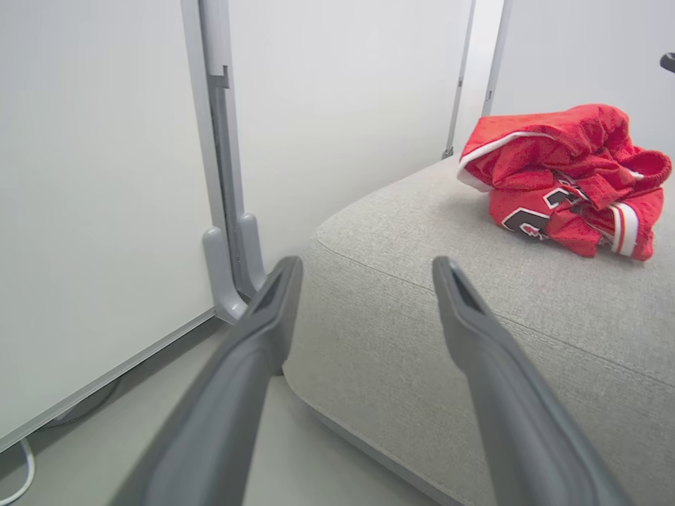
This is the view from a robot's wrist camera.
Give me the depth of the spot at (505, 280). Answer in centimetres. About 30.0cm
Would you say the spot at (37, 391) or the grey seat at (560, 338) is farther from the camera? The spot at (37, 391)
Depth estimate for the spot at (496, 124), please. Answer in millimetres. About 371mm
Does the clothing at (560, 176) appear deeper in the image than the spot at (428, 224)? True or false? False
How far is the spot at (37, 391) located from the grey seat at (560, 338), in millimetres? About 636mm
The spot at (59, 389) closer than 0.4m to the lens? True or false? False
